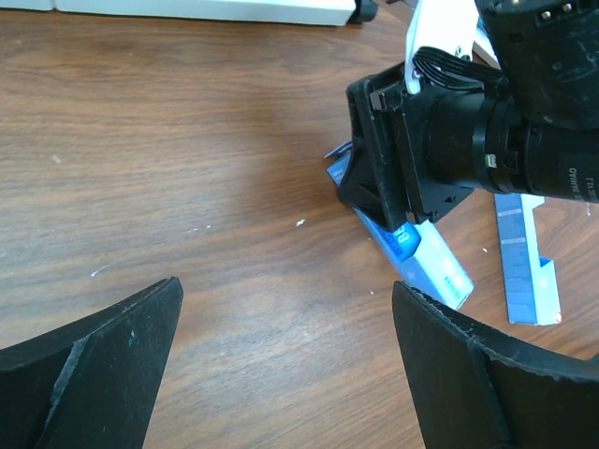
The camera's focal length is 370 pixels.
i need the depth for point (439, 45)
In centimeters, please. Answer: 19.5
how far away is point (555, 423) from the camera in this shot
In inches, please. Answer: 2.2
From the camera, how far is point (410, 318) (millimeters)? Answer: 123
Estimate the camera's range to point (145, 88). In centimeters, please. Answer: 26.0
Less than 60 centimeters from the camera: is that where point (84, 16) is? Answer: yes
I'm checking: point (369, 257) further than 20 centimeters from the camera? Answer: yes
